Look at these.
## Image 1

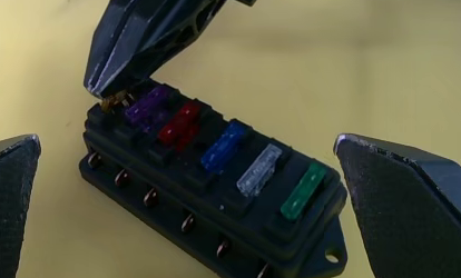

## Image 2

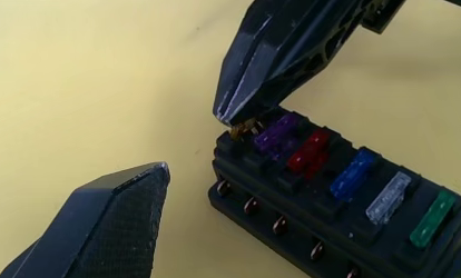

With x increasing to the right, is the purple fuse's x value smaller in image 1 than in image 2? Yes
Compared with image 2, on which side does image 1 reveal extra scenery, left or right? Right
